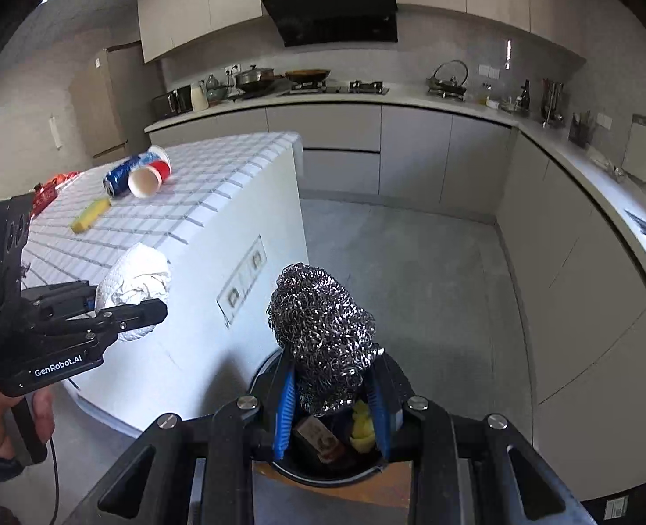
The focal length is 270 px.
Operator: So is the checked table at (205, 186) further from the camera than 20 cm, would you say? (Y/N)
Robot: Y
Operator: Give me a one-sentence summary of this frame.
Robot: A black gripper holds a shiny, tangled silver wad over a bin in a kitchen with grey cabinets, while a second gripper at the left is by a crumpled white item near a checked surface.
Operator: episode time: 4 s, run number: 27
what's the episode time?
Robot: The episode time is 4 s.
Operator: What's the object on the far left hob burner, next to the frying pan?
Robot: It's a lidded cooking pot.
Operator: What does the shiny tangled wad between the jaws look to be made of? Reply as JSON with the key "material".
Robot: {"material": "metal"}
